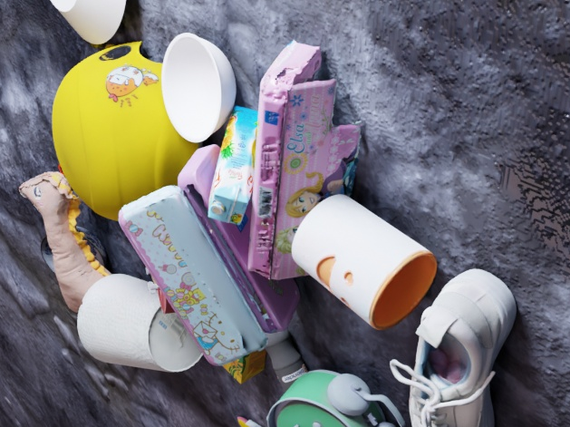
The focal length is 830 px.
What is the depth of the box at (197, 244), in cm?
86.2
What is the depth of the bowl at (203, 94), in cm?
86.4
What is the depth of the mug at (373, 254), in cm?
75.2
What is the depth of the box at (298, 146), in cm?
78.0
